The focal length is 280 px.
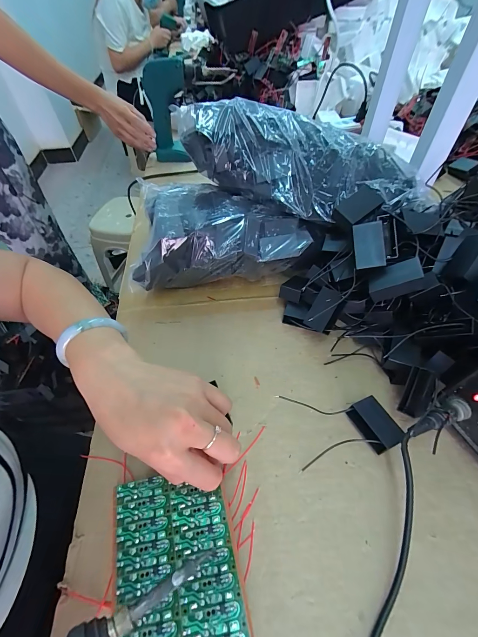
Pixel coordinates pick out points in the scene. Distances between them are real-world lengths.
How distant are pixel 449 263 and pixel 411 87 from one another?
2.478 feet

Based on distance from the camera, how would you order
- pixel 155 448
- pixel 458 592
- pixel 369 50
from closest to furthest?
pixel 155 448
pixel 458 592
pixel 369 50

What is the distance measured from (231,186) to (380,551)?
1.346ft

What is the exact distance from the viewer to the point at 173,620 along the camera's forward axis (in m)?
0.18

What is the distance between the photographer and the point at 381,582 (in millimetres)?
204

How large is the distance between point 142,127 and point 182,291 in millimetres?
484

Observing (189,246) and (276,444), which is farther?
(189,246)

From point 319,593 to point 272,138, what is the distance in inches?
17.93

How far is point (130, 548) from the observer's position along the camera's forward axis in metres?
0.21

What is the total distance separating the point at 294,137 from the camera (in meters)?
0.37

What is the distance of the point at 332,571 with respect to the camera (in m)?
0.21

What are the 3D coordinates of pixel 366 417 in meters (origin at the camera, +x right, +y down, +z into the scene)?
(0.123, 0.097, 0.271)

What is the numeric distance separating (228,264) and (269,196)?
9.7 centimetres

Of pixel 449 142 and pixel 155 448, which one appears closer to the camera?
pixel 155 448

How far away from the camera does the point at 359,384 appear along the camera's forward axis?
31.2 centimetres

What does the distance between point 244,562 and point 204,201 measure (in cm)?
38.9

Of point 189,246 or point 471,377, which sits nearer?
point 471,377

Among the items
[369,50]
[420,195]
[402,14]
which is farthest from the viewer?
[369,50]

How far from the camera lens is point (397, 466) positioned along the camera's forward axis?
256mm

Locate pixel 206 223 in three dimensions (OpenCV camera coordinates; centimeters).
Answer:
(-3.9, -11.1, 34.2)

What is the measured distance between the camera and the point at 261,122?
36.3cm

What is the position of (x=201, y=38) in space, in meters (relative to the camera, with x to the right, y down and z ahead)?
(-0.195, -1.390, 1.494)

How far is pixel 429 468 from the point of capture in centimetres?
25.7
